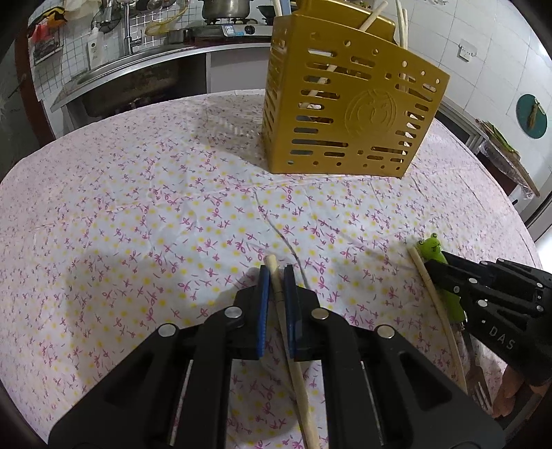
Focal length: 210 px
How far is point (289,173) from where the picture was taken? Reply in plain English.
The depth is 18.1cm.
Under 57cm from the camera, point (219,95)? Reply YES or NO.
YES
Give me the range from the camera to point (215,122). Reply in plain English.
Maybe 21.9cm.
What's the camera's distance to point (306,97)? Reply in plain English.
About 12.8cm from the camera.
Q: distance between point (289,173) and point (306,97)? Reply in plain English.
The distance is about 7.0cm.
